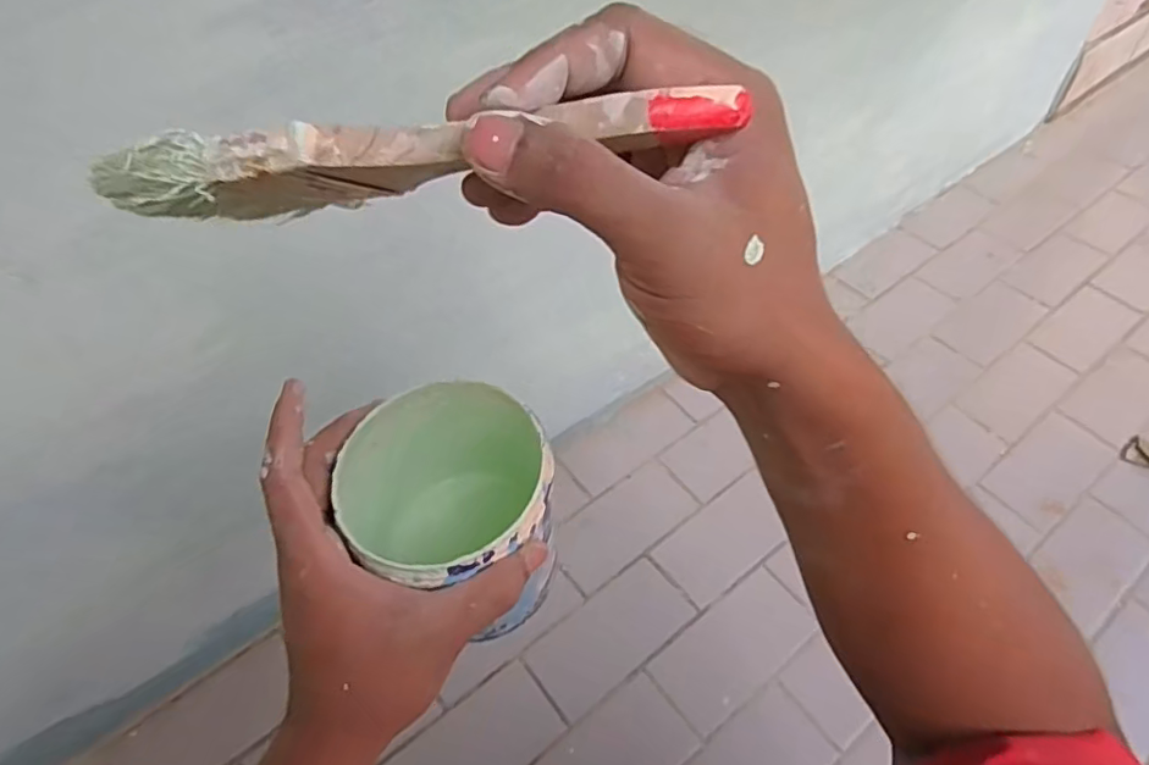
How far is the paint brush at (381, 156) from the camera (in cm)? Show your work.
Edges: (91, 185), (746, 123)
Actual size across the line of sight ≈ 18.9 cm
Apparent size = sqrt((746 - 91)^2 + (185 - 123)^2) = 658 px
Focal length ≈ 680 px
Depth = focal length * actual size / apparent size = 680 * 18.9 / 658 = 19.5 cm
